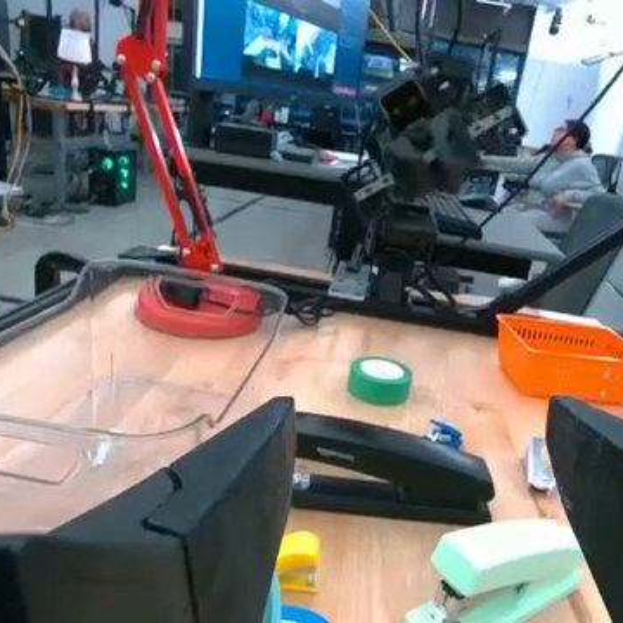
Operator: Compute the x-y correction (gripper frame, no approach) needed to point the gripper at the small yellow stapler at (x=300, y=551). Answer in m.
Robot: 0.048 m left / 0.170 m down
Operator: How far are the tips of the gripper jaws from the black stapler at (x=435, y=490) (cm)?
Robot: 29.5 cm
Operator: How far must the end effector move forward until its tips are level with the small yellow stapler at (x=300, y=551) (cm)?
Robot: 14.8 cm
